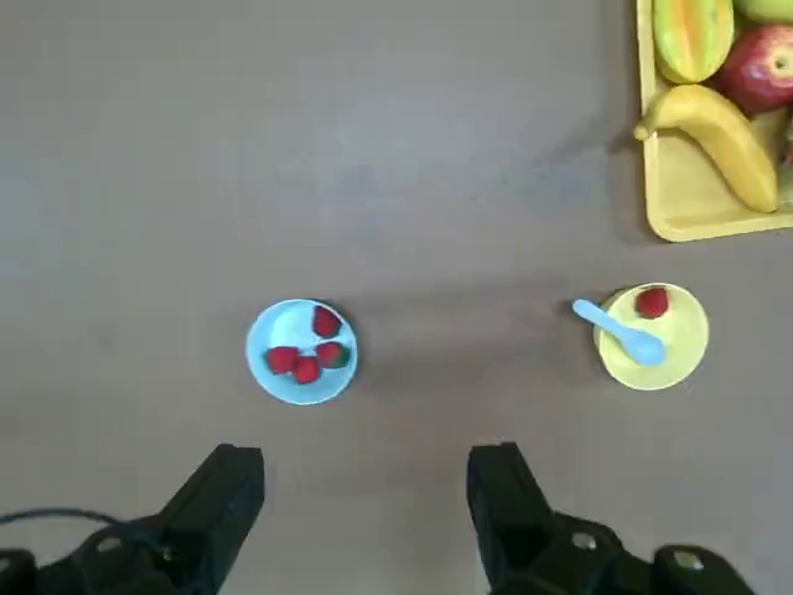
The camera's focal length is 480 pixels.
Hey, how wide's the strawberry (cm)? Return JSON.
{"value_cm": 3.3}
